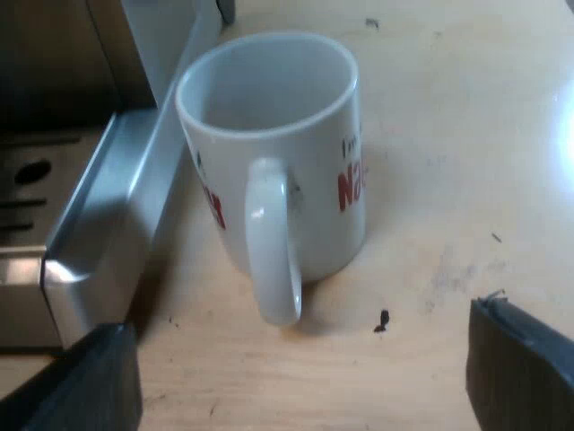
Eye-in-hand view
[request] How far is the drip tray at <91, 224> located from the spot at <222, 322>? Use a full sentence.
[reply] As the crow flies, the drip tray at <91, 224> to the spot at <222, 322> is 0.078m.
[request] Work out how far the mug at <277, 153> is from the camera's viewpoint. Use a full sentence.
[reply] The depth of the mug at <277, 153> is 0.222m.
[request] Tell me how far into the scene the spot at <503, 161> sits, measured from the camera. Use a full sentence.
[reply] The camera sees the spot at <503, 161> at a depth of 0.330m.
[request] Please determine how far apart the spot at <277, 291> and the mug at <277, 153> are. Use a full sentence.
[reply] The 3D distance between the spot at <277, 291> and the mug at <277, 153> comes to 0.056m.
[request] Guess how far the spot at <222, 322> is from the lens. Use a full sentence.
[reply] Along the camera's viewing axis, the spot at <222, 322> is 0.272m out.
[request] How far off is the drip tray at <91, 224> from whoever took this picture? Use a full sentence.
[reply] The drip tray at <91, 224> appears at a camera distance of 0.253m.
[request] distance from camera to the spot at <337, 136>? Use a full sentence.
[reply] The spot at <337, 136> sits 0.231m from the camera.
